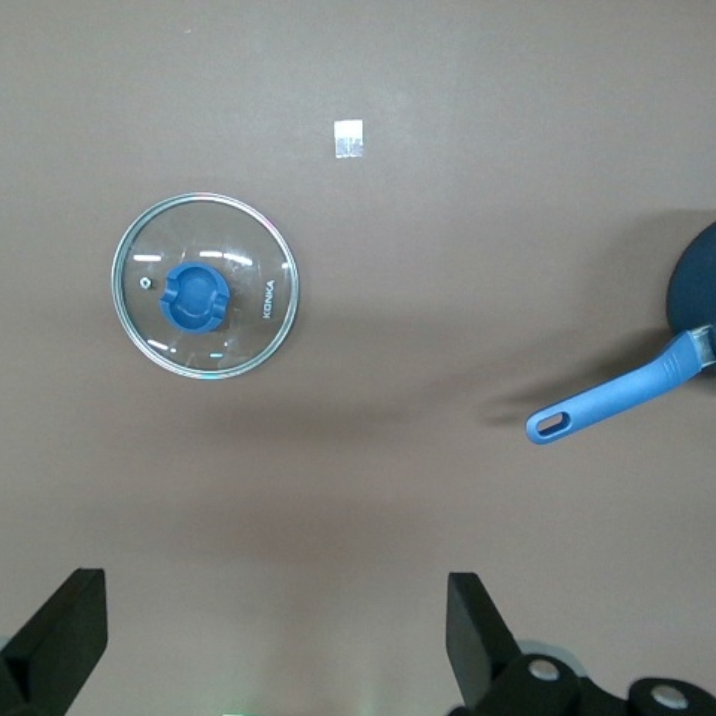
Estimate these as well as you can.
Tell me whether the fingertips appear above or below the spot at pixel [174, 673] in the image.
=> Above
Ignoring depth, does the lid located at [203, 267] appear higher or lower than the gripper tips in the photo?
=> Higher
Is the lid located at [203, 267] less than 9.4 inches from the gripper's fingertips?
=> No
